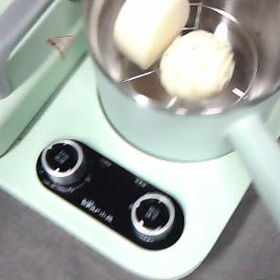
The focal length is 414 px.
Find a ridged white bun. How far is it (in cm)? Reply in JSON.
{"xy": [197, 65], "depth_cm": 29.4}
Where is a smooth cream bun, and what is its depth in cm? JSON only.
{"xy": [150, 23], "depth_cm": 29.9}
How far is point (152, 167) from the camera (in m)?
0.343
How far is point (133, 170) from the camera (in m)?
0.344
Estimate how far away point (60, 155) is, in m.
0.326
